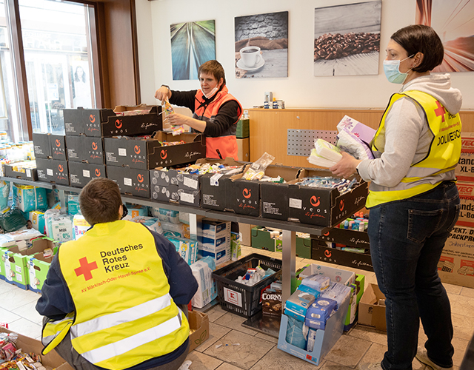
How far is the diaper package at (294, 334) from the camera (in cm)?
248.2
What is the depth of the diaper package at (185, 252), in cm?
310.4
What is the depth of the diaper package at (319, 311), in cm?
237.9
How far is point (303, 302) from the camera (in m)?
2.473
